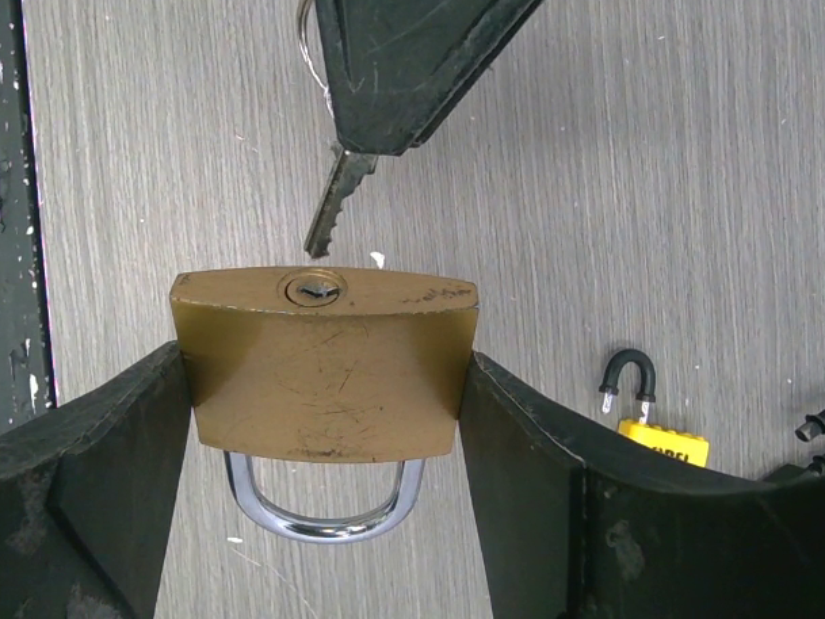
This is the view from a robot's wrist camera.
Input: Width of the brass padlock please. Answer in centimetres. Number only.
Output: 6
